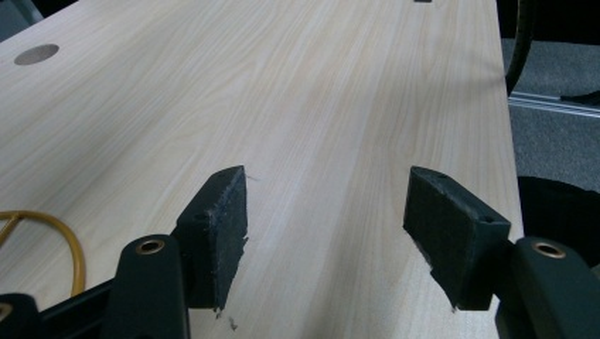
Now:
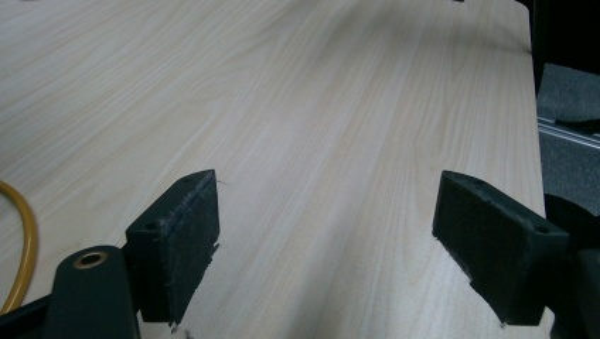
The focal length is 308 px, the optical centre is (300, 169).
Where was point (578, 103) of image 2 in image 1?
[582, 76]
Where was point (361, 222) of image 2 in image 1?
[341, 230]
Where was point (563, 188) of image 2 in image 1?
[579, 164]
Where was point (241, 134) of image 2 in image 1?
[226, 162]
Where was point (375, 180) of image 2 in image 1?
[353, 188]
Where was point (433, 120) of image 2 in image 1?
[406, 123]
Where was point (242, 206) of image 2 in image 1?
hidden
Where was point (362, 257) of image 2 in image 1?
[344, 264]
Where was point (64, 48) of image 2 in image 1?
[64, 105]
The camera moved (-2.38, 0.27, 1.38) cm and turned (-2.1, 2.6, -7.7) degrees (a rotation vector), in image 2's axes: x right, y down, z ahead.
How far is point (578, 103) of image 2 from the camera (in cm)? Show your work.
In image 1: (582, 76)
Lens distortion: small
Without the rotation = (582, 76) rotated by (2.1, -2.6, 7.7) degrees = (570, 104)
Parallax in x = 570 - 578 = -8 px, too small to triangulate
Estimated depth ≈ 128.1 cm
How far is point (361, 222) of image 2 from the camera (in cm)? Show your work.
In image 1: (341, 230)
Lens distortion: small
Without the rotation = (341, 230) rotated by (2.1, -2.6, 7.7) degrees = (319, 222)
Parallax in x = 319 - 361 = -42 px
Pixels from centre = 319 - 300 = 19 px
Depth = (focal length · move right - pixels from centre · move ahead) / parallax = (308 · (-2.38) - 19 · 1.38) / (-42) = (-733.04 - 26.22) / (-42) = -759.26 / (-42) = 18.1 cm
